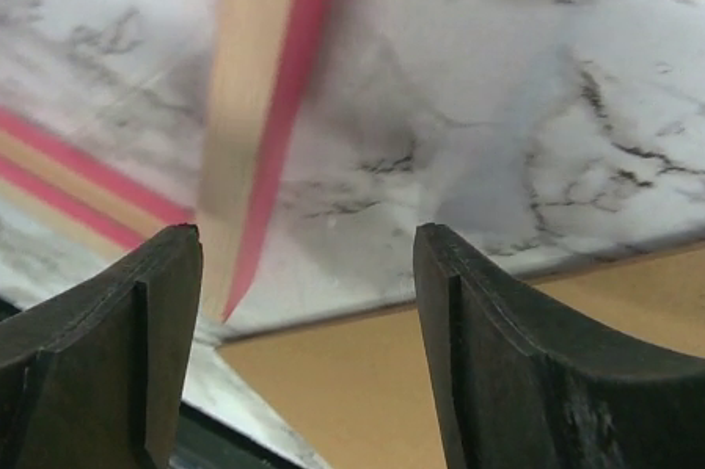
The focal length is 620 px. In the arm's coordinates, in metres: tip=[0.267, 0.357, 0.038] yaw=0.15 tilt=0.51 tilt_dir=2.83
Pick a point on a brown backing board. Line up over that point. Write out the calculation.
Brown backing board: pixel (347, 381)
Spot straight below the gripper: (342, 191)
Offset right in the image ≈ 0.002 m
Offset up in the image ≈ -0.087 m
Image right, in the arm's axes = (cos(yaw), sin(yaw)) = (cos(0.15), sin(0.15)) = (0.989, 0.149)
Image up, in the arm's axes = (-sin(yaw), cos(yaw)) = (-0.149, 0.989)
Move = offset right * image right + offset up * image up = 0.002 * (0.989, 0.149) + (-0.087) * (-0.149, 0.989) = (0.015, -0.086) m
Goal = tip + move = (0.267, 0.357) + (0.015, -0.086) = (0.282, 0.271) m
Length of the move = sqrt(0.015^2 + (-0.086)^2) = 0.087 m
Lined up before the move (within 0.02 m)? 0.087 >= 0.02, so no
